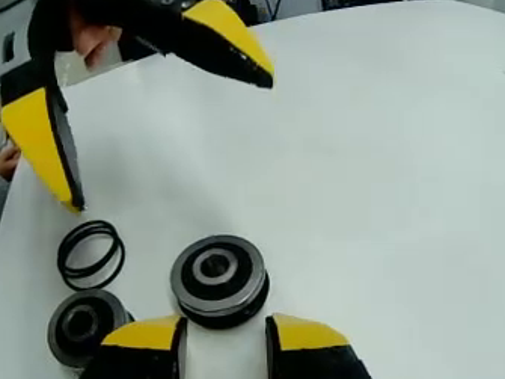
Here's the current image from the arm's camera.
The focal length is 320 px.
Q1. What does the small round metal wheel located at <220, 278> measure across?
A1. It's about 0.040 m across.

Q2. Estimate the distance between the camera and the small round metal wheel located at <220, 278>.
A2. That's 0.126 m.

